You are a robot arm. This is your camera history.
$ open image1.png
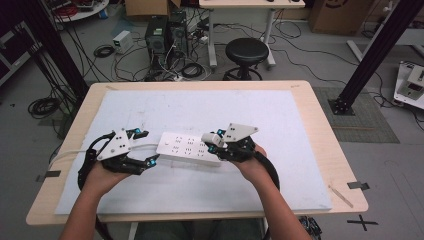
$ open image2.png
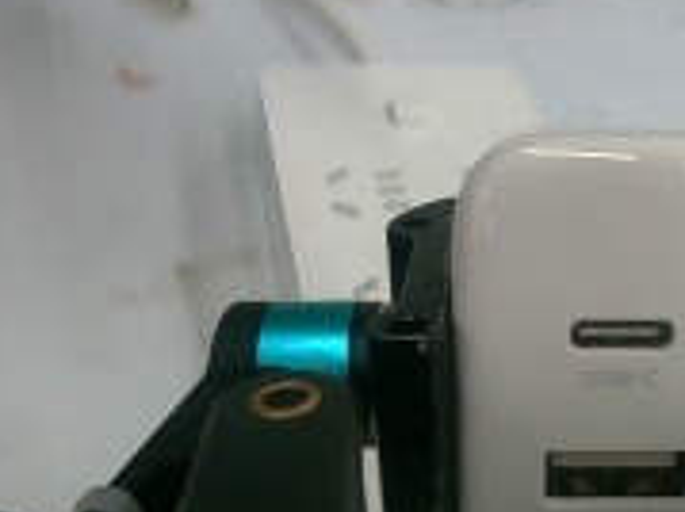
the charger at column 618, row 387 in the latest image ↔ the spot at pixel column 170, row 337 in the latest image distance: 17 cm
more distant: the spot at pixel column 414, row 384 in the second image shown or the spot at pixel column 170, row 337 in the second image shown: the spot at pixel column 170, row 337 in the second image shown
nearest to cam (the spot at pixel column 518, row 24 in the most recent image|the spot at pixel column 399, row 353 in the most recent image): the spot at pixel column 399, row 353 in the most recent image
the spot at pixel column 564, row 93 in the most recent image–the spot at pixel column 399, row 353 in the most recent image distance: 28 cm
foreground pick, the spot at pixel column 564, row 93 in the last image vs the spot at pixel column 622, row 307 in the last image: the spot at pixel column 622, row 307 in the last image
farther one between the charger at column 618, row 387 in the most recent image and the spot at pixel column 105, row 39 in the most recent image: the spot at pixel column 105, row 39 in the most recent image
